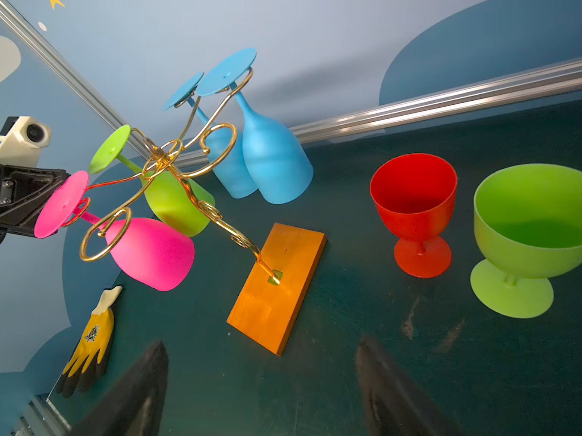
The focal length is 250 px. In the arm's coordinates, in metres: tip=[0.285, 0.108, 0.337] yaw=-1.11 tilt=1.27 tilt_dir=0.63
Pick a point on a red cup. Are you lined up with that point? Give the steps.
Red cup: at (413, 183)
Where the gripper would land, going straight down: (388, 434)
Gap right in the image ≈ 0.124 m
Gap up in the image ≈ 0.223 m
Image right, in the arm's axes = (cos(yaw), sin(yaw)) = (cos(-1.11), sin(-1.11)) = (0.445, -0.896)
Image up, in the arm's axes = (-sin(yaw), cos(yaw)) = (0.896, 0.445)
Move = gap right · image right + gap up · image up = 0.124 · (0.445, -0.896) + 0.223 · (0.896, 0.445) = (0.255, -0.012) m
Target = tip + move = (0.285, 0.108) + (0.255, -0.012) = (0.540, 0.096) m
Distance to move = √(0.255² + (-0.012)²) = 0.255 m
Lined up (within 0.02 m)? 0.255 ≥ 0.02, so no
